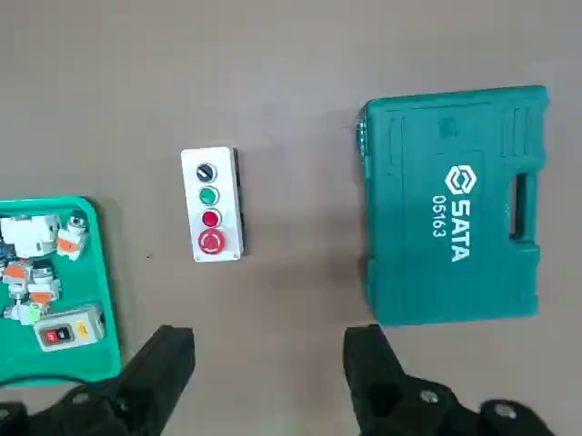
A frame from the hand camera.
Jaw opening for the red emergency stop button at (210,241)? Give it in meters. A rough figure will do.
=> 0.04m
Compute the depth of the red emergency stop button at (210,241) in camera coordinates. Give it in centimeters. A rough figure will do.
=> 51cm
